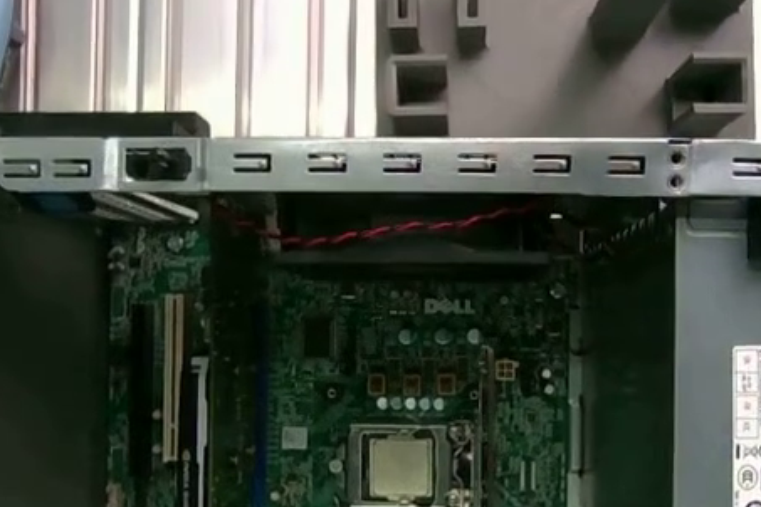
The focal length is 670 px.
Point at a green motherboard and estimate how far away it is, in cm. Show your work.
Position in the image: (303, 425)
Endpoints: (108, 456), (565, 470)
Apparent span = sqrt((565 - 108)^2 + (470 - 456)^2) = 457 px
Actual span: about 24.1 cm
Depth = focal length * actual span / apparent span = 670 * 24.1 / 457 = 35.3 cm
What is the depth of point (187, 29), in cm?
36.5
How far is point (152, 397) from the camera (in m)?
0.344
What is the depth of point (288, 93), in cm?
36.5
